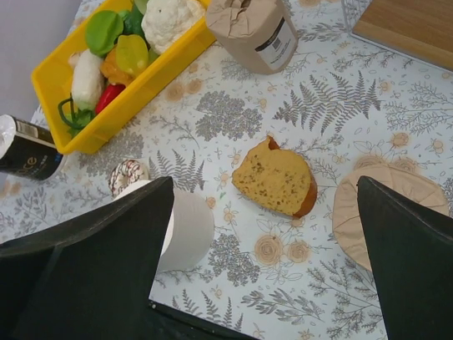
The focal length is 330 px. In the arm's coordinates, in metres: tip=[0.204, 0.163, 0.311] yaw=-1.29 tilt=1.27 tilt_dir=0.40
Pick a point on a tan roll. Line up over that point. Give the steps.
Tan roll: pixel (247, 16)
Where the gripper would land: (338, 229)
Gap right in the image ~ -0.097 m
Gap up in the image ~ 0.280 m
Image right, in the arm's axes = (cos(yaw), sin(yaw)) = (cos(-1.29), sin(-1.29)) = (0.277, -0.961)
Image up, in the arm's axes = (-sin(yaw), cos(yaw)) = (0.961, 0.277)
Move = gap right * image right + gap up * image up = -0.097 * (0.277, -0.961) + 0.280 * (0.961, 0.277) = (0.242, 0.171) m
New position = tip + move = (0.204, 0.163) + (0.242, 0.171) = (0.446, 0.334) m
Distance to move = sqrt(0.242**2 + 0.171**2) = 0.296 m
Lined up to begin with (within 0.02 m)? 0.296 >= 0.02, so no
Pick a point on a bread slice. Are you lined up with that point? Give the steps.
Bread slice: pixel (273, 176)
Where the gripper would land: (338, 229)
Gap right in the image ~ -0.097 m
Gap up in the image ~ 0.083 m
Image right, in the arm's axes = (cos(yaw), sin(yaw)) = (cos(-1.29), sin(-1.29)) = (0.277, -0.961)
Image up, in the arm's axes = (-sin(yaw), cos(yaw)) = (0.961, 0.277)
Move = gap right * image right + gap up * image up = -0.097 * (0.277, -0.961) + 0.083 * (0.961, 0.277) = (0.053, 0.116) m
New position = tip + move = (0.204, 0.163) + (0.053, 0.116) = (0.257, 0.279) m
Distance to move = sqrt(0.053**2 + 0.116**2) = 0.128 m
Lined up (within 0.02 m)? 0.128 >= 0.02, so no
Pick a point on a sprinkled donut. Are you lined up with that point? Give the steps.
Sprinkled donut: pixel (130, 170)
Where the gripper would land: (338, 229)
Gap right in the image ~ -0.339 m
Gap up in the image ~ 0.114 m
Image right, in the arm's axes = (cos(yaw), sin(yaw)) = (cos(-1.29), sin(-1.29)) = (0.277, -0.961)
Image up, in the arm's axes = (-sin(yaw), cos(yaw)) = (0.961, 0.277)
Move = gap right * image right + gap up * image up = -0.339 * (0.277, -0.961) + 0.114 * (0.961, 0.277) = (0.016, 0.357) m
New position = tip + move = (0.204, 0.163) + (0.016, 0.357) = (0.220, 0.520) m
Distance to move = sqrt(0.016**2 + 0.357**2) = 0.357 m
Lined up (within 0.02 m)? 0.357 >= 0.02, so no
